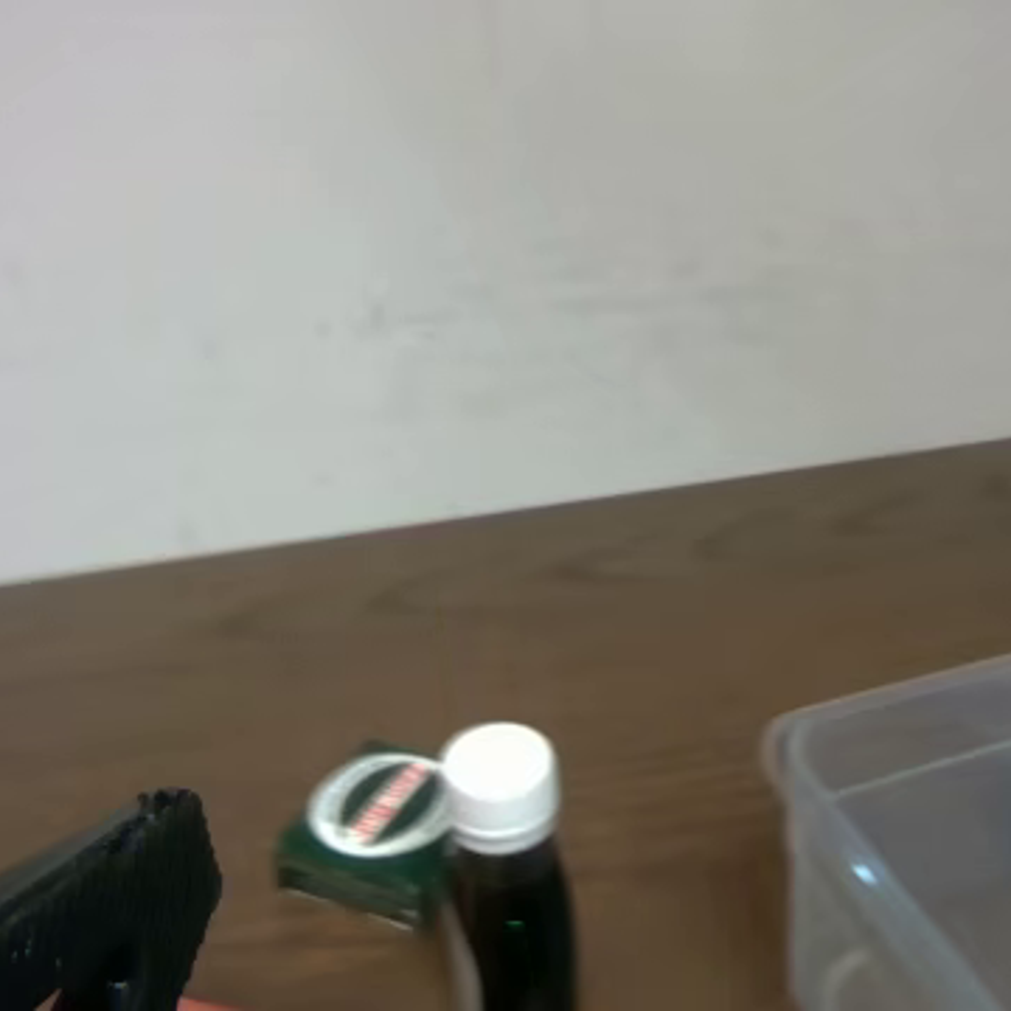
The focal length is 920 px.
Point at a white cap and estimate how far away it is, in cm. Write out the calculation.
Position in the image: (498, 768)
Edge pixels: (491, 726), (515, 853)
Apparent size = sqrt((515 - 491)^2 + (853 - 726)^2) = 129 px
Real size ≈ 3.3 cm
Depth = focal length * real size / apparent size = 920 * 3.3 / 129 = 23.5 cm
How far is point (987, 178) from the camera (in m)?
0.654
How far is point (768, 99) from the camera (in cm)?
57.9
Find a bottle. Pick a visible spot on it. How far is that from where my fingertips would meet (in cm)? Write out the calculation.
Where the fingertips would meet: pixel (612, 831), depth ≈ 9.5 cm
Bottle: pixel (512, 945), depth ≈ 24.2 cm
Forward = object depth - fingertip depth = 24.2 - 9.5 = 14.7 cm
Right of the fingertips ≈ -2.8 cm
Down from the fingertips ≈ 8.3 cm
Distance = sqrt(forward^2 + right^2 + down^2) = sqrt(14.7^2 + (-2.8)^2 + 8.3^2) = 17.1 cm
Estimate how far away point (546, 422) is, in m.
0.619
